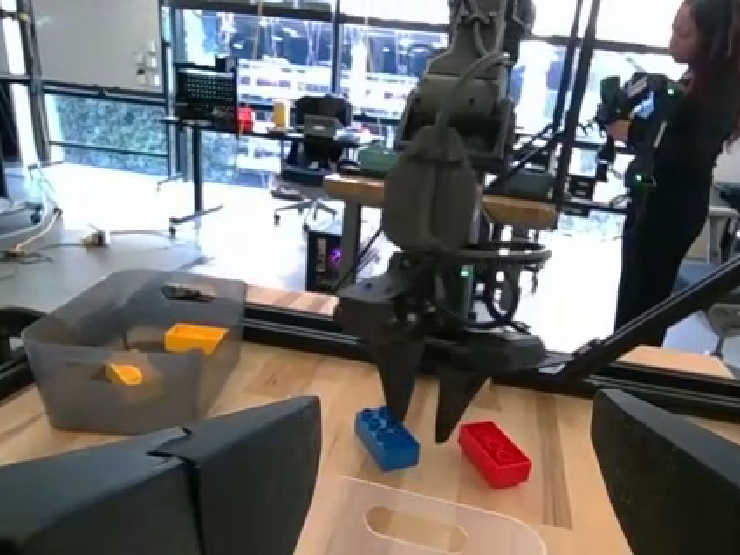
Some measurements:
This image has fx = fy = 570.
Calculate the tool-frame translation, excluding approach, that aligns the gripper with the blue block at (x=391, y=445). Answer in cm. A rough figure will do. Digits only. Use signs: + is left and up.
(+2, -20)
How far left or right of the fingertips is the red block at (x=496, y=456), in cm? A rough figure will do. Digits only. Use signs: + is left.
-7
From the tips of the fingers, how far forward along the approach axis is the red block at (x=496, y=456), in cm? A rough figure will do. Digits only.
30
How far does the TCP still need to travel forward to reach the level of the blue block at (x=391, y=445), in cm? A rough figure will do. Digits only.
30
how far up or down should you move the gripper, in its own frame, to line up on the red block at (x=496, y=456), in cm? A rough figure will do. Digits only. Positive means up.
-21
